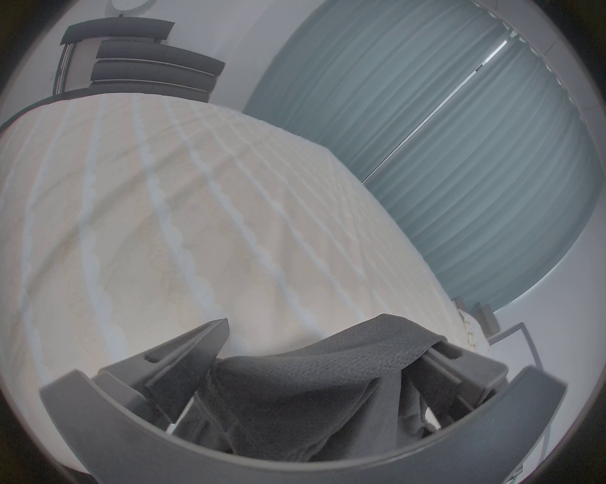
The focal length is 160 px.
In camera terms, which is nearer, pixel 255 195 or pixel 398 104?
pixel 255 195

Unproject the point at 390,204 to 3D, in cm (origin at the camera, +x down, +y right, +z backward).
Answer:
(-29.2, 68.8, -116.5)

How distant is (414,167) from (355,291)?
122.0 cm

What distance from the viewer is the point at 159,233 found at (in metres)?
0.115

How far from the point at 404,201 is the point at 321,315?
1.261 m

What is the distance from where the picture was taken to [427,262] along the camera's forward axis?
1122mm

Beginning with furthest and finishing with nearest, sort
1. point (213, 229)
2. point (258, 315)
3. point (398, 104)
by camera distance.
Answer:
point (398, 104), point (213, 229), point (258, 315)

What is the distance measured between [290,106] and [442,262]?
1952mm

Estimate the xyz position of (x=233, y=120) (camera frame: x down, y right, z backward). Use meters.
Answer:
(-0.347, -0.196, -0.377)

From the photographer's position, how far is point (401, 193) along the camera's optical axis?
109.3 cm

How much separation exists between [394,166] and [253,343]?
4.450ft

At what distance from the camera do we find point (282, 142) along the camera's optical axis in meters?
0.483

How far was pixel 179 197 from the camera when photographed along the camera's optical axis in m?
0.147

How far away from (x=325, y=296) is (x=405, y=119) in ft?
4.562

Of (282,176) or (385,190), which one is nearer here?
(282,176)

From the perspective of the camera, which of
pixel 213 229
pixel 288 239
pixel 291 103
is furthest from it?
pixel 291 103

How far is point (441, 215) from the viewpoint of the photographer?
3.207 ft

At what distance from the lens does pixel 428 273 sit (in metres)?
0.701

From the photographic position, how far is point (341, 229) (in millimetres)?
334

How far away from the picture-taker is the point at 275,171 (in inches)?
12.47

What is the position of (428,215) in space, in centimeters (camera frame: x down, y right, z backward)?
(-20.0, 95.0, -102.9)

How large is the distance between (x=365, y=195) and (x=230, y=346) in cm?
79.5

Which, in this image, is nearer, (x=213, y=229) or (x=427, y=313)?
(x=213, y=229)
